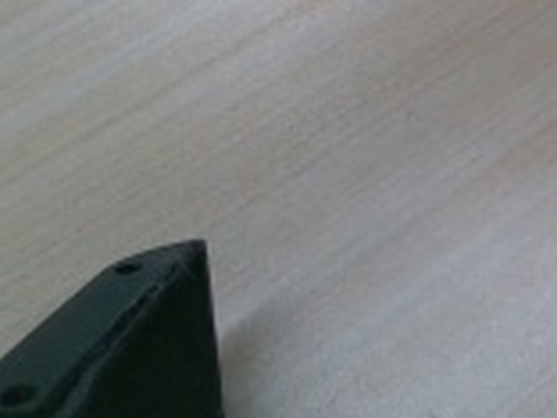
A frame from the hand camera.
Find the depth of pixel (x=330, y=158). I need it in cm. 13.0 cm.
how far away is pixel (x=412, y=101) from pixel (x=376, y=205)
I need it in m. 0.021 m.
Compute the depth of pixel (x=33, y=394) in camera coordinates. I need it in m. 0.067 m.
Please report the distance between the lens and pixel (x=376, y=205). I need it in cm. 12.5 cm.
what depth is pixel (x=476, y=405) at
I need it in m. 0.107 m.
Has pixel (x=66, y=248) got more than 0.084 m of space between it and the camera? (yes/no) Yes.
